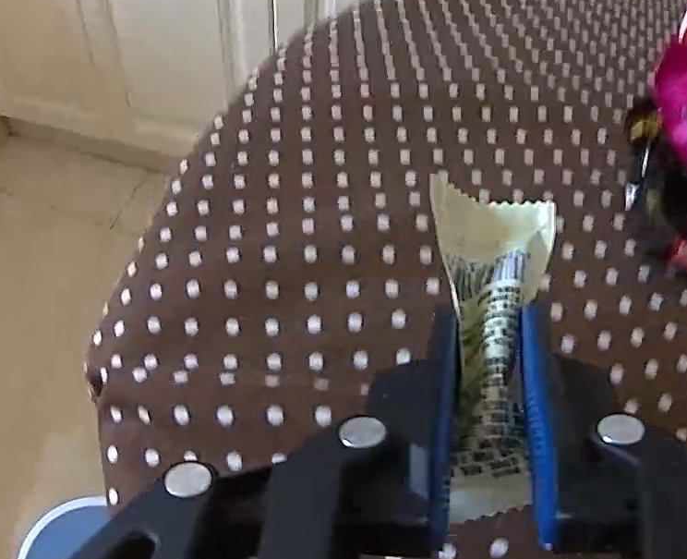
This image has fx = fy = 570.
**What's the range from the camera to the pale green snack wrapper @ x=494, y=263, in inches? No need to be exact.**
5 inches

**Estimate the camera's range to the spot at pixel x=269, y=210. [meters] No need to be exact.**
0.19 meters

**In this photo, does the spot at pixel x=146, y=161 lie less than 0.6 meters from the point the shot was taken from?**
no

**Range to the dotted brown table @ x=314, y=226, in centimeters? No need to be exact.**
19 centimeters

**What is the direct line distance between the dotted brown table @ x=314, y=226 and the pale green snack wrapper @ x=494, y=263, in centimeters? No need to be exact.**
8 centimeters

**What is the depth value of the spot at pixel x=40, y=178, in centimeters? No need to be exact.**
123 centimeters

